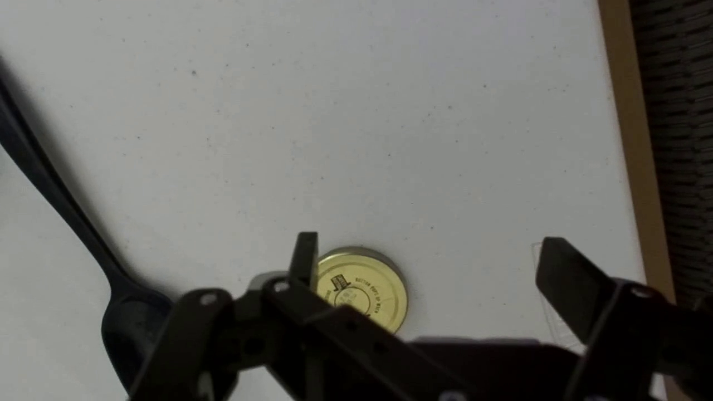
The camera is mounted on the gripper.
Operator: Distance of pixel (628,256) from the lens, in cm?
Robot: Pixel (628,256) sits 24.3 cm from the camera.
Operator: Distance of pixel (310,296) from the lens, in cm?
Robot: Pixel (310,296) sits 11.1 cm from the camera.
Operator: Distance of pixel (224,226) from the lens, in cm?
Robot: Pixel (224,226) sits 24.5 cm from the camera.
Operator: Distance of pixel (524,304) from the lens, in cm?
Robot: Pixel (524,304) sits 25.4 cm from the camera.
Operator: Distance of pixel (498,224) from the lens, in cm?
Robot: Pixel (498,224) sits 24.0 cm from the camera.
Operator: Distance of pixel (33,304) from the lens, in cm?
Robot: Pixel (33,304) sits 26.2 cm from the camera.
